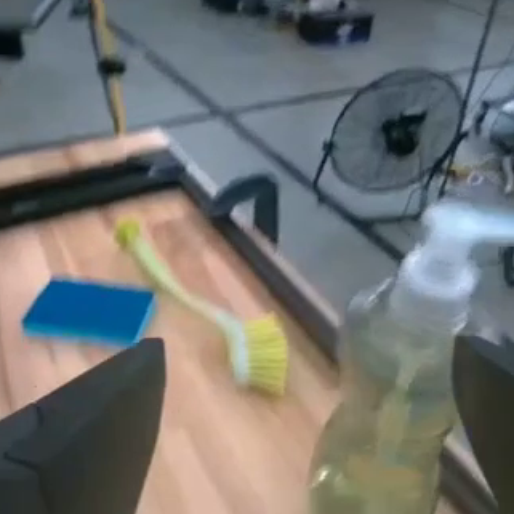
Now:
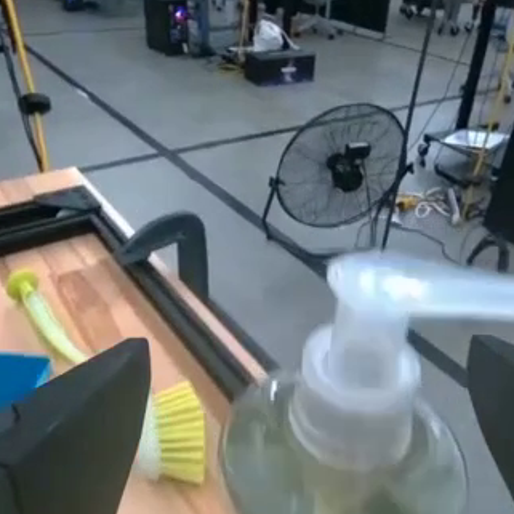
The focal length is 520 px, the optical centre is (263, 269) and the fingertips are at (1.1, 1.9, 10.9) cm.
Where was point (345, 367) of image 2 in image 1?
[429, 270]
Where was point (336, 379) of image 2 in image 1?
[422, 277]
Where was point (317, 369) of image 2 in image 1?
[410, 272]
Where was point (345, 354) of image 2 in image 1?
[430, 264]
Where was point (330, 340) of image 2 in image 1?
[420, 256]
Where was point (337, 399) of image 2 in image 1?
[421, 288]
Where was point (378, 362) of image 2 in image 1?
[451, 270]
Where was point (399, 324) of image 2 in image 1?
[470, 245]
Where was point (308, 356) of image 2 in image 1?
[404, 266]
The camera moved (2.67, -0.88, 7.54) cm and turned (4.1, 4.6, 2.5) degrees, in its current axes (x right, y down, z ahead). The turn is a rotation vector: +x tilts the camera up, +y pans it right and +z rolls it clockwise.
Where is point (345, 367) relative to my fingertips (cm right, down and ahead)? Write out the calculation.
Match in image 1: (429, 270)
Lens distortion: small
Corrected for the turn = (429, 270) rotated by (-4.1, -4.6, -2.5) degrees = (385, 301)
Shift in y = 301 − 367 = -66 px
Pixels from centre = 301 − 269 = 32 px
Depth = (focal length × move down − pixels from centre × move ahead) / shift = (520 × (-0.88) − 32 × 7.54) / (-66) = (-457.6 − 241.28) / (-66) = -698.88 / (-66) = 10.6 cm
Right of the camera = (x − centre x) × depth / focal length = (345 − 263) × 10.6 / 520 = 1.7 cm
Down from the camera = (y − centre y) × depth / focal length = (367 − 269) × 10.6 / 520 = 2.0 cm
From the fingertips = (right, down, depth) − fingertips = (1.7, 2.0, 10.6) − (1.1, 1.9, 10.9) = (0.6, 0.1, -0.3) cm
Would closing now pinch that exact spot? yes
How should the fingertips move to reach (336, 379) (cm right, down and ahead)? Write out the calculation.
Match in image 1: (422, 277)
Lens distortion: small
Corrected for the turn = (422, 277) rotated by (-4.1, -4.6, -2.5) degrees = (379, 308)
Shift in y = 308 − 379 = -71 px
Pixels from centre = 308 − 269 = 39 px
Depth = (focal length × move down − pixels from centre × move ahead) / shift = (520 × (-0.88) − 39 × 7.54) / (-71) = (-457.6 − 294.06) / (-71) = -751.66 / (-71) = 10.6 cm
Right of the camera = (x − centre x) × depth / focal length = (336 − 263) × 10.6 / 520 = 1.5 cm
Down from the camera = (y − centre y) × depth / focal length = (379 − 269) × 10.6 / 520 = 2.2 cm
From the fingertips = (right, down, depth) − fingertips = (1.5, 2.2, 10.6) − (1.1, 1.9, 10.9) = (0.4, 0.3, -0.3) cm
Would closing now pinch that exact spot? yes
